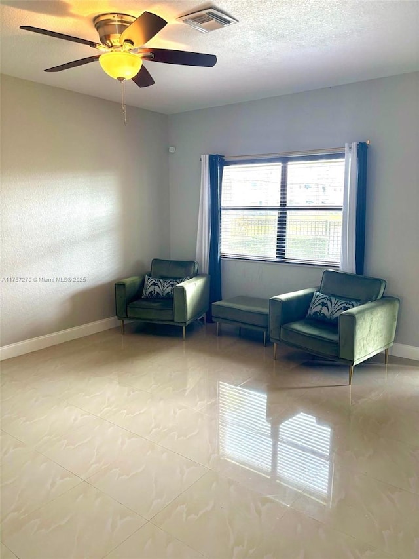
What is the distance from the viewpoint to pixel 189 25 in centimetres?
282

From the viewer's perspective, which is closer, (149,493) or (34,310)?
(149,493)

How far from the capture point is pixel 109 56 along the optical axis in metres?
2.58

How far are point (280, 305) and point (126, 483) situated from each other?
221cm

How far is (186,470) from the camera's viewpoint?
2436 mm

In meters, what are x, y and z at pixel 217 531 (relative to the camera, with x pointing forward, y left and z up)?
(1.99, -0.04, -1.19)

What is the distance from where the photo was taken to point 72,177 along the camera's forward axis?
461 centimetres

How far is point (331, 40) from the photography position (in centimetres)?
311

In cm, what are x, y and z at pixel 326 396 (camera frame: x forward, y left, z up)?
(338, -94, -94)

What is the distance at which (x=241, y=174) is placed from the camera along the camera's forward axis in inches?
202

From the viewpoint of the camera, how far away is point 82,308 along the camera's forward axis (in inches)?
193

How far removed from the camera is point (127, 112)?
5184 mm

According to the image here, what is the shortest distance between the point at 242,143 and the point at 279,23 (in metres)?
2.20

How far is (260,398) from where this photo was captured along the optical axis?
3.34 metres

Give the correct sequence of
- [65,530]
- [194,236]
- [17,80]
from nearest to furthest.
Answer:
[65,530], [17,80], [194,236]

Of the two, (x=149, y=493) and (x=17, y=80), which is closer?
(x=149, y=493)

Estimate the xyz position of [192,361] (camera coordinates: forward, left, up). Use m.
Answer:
(4.13, 0.17, -0.80)

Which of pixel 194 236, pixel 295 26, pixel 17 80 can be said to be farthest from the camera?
pixel 194 236

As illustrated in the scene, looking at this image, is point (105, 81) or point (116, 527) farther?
point (105, 81)

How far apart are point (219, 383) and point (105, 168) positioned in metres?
2.88

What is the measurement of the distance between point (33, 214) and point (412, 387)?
12.8 ft

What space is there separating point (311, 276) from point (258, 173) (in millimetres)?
1384

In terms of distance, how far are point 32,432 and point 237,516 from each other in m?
1.54
